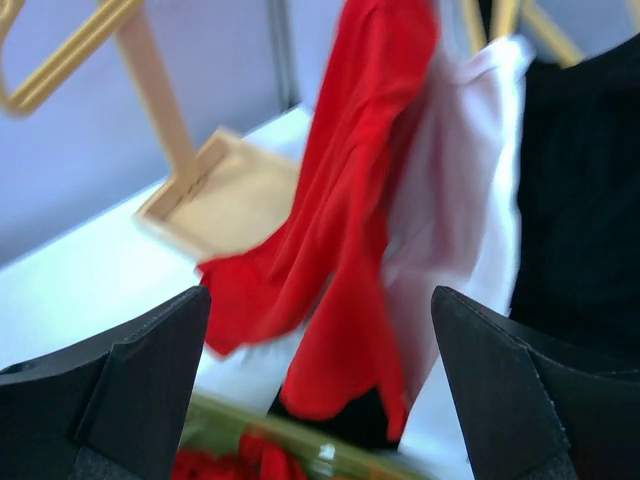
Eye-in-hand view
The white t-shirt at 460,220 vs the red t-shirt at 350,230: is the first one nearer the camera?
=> no
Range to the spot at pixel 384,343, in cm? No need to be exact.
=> Roughly 22 cm.
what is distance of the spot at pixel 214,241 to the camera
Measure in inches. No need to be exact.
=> I'd estimate 26 in.
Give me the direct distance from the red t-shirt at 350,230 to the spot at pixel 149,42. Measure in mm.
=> About 451 mm apart.
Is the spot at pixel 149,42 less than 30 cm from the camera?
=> no
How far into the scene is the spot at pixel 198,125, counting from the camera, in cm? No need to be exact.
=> I'd estimate 77 cm.
